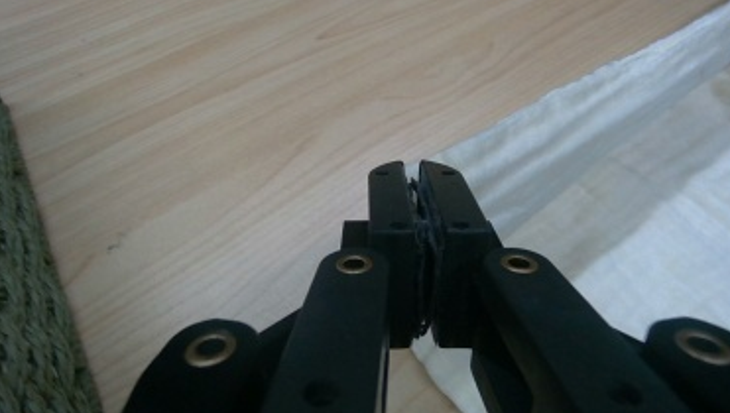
<question>Taking 10 centimetres as the threshold, is the white cloth seen at (654, 166) beyond it from the camera?</question>
<answer>yes</answer>
<question>quick check: the surface at (268, 95) or the surface at (624, 199) closer to cam?</question>
<answer>the surface at (624, 199)</answer>
<question>is the surface at (488, 327) further away than 4.5 centimetres from cam</question>
<answer>yes</answer>
<question>Out of the surface at (485, 248) and the surface at (439, 26), which is closer in?</question>
<answer>the surface at (485, 248)</answer>
